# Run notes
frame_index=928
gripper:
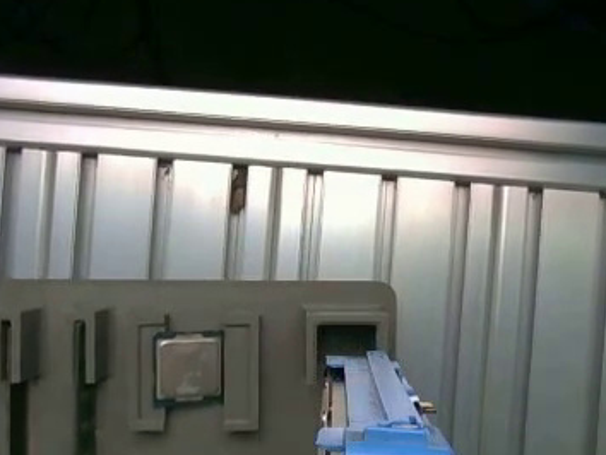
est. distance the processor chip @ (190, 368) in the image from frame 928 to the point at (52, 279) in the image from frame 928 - 3.4 in.
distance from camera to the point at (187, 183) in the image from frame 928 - 14.4 in.
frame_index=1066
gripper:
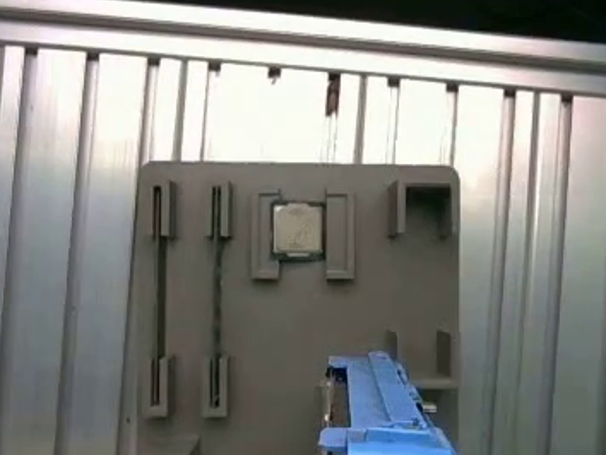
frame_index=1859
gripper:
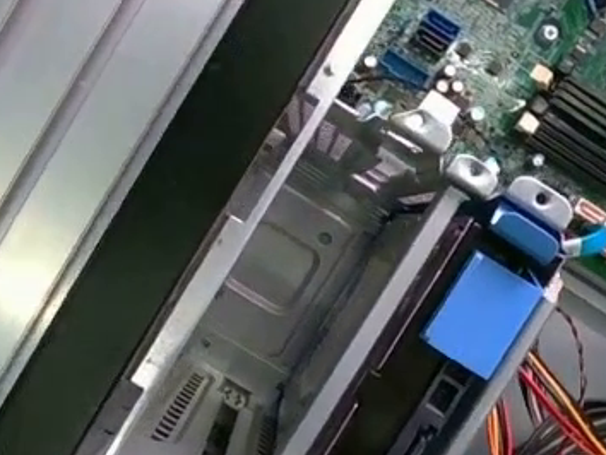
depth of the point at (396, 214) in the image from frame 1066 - 16.2 in.
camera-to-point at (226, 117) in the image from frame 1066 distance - 17.9 in.
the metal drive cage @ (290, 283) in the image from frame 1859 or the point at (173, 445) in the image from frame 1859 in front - The point at (173, 445) in the image from frame 1859.
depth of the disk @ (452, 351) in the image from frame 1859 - 6.4 in.
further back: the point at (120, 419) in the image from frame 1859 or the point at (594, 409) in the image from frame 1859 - The point at (594, 409) in the image from frame 1859.
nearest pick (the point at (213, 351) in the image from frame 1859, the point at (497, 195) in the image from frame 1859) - The point at (497, 195) in the image from frame 1859.
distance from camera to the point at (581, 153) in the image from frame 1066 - 18.0 in.
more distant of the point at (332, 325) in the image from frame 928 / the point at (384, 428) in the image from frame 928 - The point at (332, 325) in the image from frame 928.
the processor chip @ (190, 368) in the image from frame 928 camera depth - 13.5 in.
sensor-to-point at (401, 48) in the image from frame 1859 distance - 11.8 in.
